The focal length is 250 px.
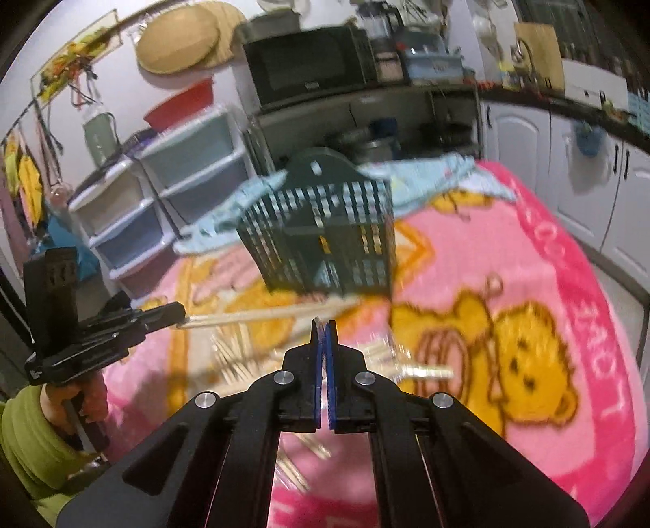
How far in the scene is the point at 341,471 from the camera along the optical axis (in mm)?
152

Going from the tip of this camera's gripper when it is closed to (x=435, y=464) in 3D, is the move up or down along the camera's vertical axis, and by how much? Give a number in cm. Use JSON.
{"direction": "down", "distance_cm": 1.8}

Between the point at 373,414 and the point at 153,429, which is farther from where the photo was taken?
the point at 153,429

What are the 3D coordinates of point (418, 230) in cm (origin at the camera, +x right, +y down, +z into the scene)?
(15.1, -5.7, 37.0)

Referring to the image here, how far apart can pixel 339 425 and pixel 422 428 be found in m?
0.027

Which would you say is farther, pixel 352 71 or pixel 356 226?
pixel 352 71

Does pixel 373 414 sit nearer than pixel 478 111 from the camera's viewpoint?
Yes

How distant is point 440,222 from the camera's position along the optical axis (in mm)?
370

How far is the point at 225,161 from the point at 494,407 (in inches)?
34.07

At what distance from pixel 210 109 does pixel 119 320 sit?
0.696 metres

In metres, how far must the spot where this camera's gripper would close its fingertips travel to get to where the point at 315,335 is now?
0.023

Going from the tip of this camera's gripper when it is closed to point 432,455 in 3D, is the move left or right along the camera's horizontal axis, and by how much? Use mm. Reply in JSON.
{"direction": "right", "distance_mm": 30}

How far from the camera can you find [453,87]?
0.846m

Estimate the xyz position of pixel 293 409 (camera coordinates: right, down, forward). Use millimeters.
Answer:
(-9, 45, 69)

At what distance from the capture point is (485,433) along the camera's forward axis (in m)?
0.047

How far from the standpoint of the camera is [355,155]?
915 mm

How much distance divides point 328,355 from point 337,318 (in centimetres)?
18.8

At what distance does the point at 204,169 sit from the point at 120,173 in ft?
1.009

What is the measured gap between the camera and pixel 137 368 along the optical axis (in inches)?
11.35

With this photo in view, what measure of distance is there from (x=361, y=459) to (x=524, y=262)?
300 millimetres

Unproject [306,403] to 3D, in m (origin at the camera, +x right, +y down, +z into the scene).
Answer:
(-0.005, 0.044, 0.071)

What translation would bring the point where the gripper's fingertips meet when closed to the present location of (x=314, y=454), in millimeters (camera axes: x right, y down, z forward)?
(-8, 122, 38)

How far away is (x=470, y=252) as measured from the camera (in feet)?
0.978

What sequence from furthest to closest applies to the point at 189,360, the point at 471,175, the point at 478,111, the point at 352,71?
the point at 478,111 → the point at 352,71 → the point at 471,175 → the point at 189,360

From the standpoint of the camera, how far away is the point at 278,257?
0.296m

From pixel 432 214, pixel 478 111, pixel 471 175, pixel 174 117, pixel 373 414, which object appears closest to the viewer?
pixel 373 414

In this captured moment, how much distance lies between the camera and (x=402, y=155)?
1094mm
